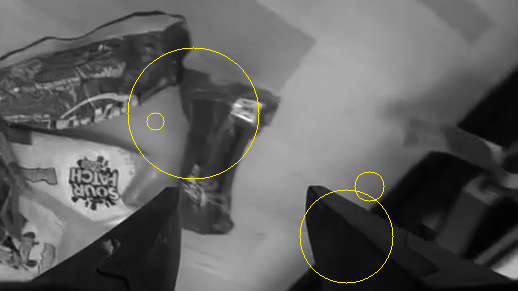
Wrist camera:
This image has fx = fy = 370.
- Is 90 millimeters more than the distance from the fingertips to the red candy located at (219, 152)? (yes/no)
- Yes
